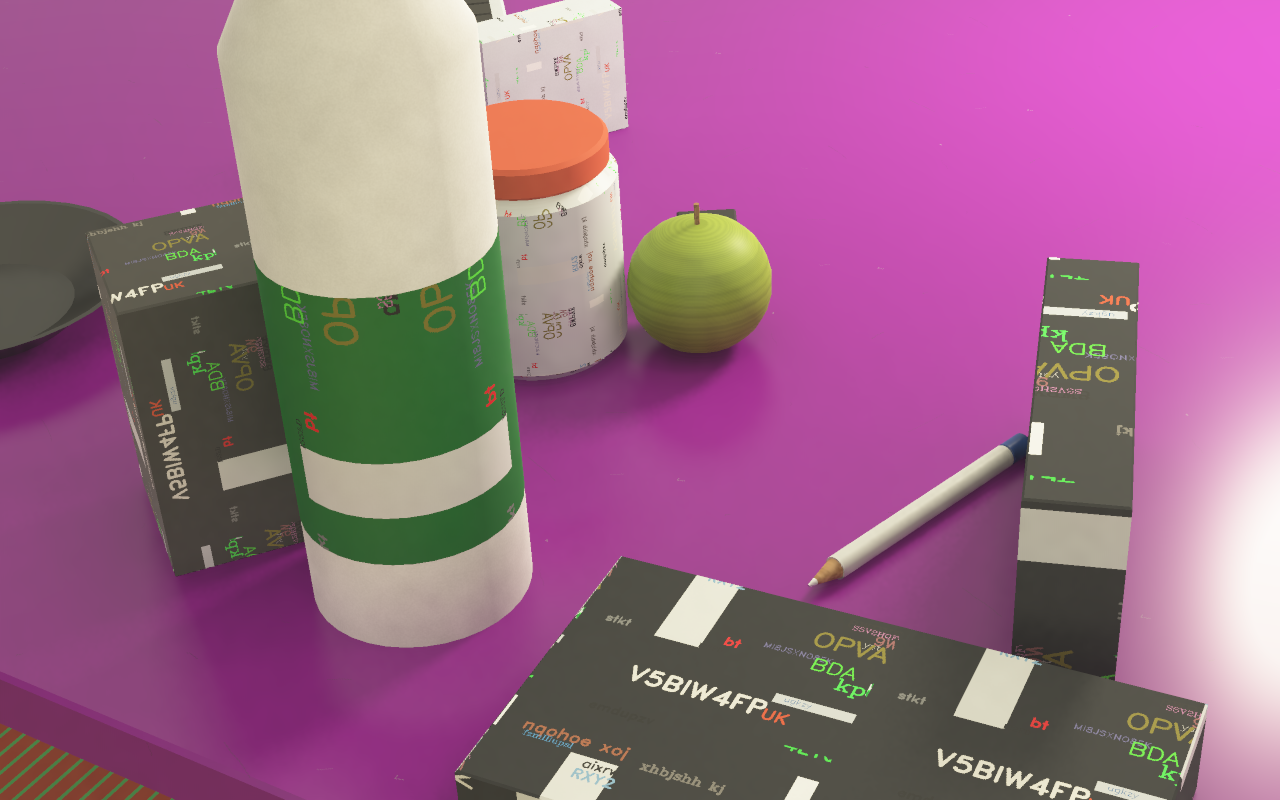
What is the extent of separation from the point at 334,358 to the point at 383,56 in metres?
0.113

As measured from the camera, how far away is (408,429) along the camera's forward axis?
2.322ft

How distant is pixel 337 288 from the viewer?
0.676m

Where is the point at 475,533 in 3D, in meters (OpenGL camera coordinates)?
(-0.062, -0.050, -0.744)

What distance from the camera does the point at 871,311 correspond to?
0.954 meters

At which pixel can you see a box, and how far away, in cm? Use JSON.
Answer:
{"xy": [198, 382], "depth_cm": 76.6}

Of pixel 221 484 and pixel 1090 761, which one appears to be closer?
pixel 1090 761

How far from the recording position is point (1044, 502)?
26.54 inches

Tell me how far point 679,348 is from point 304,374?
25.3 cm

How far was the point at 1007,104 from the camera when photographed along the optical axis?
1141mm

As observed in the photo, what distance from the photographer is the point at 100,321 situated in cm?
98.5

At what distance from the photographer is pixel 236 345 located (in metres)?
0.764

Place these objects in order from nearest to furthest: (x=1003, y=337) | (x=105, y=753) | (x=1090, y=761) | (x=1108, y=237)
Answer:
(x=1090, y=761), (x=105, y=753), (x=1003, y=337), (x=1108, y=237)

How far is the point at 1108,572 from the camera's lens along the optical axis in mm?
684

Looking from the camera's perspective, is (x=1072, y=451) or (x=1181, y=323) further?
(x=1181, y=323)

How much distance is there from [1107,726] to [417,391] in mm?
261

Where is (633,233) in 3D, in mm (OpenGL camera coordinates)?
(-3, 87, -1033)

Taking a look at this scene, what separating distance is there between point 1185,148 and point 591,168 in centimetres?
38.3
